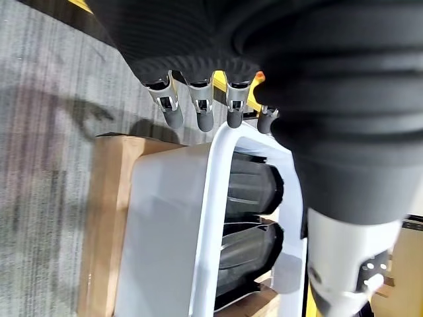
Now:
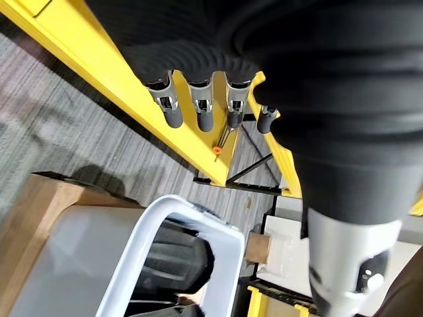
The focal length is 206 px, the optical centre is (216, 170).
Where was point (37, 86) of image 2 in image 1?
[66, 48]
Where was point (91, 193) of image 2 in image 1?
[152, 143]
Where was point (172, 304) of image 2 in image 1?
[256, 224]
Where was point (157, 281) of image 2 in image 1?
[236, 206]
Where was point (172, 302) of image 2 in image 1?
[255, 222]
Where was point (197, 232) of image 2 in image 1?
[264, 158]
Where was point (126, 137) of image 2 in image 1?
hidden
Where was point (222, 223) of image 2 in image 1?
hidden
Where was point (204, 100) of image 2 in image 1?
on the gripper
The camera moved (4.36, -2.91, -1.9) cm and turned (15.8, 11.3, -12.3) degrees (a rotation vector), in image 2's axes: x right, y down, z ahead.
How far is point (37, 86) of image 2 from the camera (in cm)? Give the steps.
Match in image 1: (66, 48)
Lens distortion: small
Corrected for the turn = (66, 48) rotated by (-15.8, -11.3, 12.3) degrees = (48, 71)
Parallax in y = 71 - 86 = -15 px
Pixels from centre = 71 - 170 = -99 px
Depth = (focal length · move down - pixels from centre · move ahead) / parallax = (206 · (-2.91) - (-99) · (-1.9)) / (-15) = (-599.46 - 188.1) / (-15) = -787.56 / (-15) = 52.5 cm
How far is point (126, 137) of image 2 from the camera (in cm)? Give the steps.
Match in image 1: hidden, so can't triangulate
Estimated depth ≈ 76.0 cm
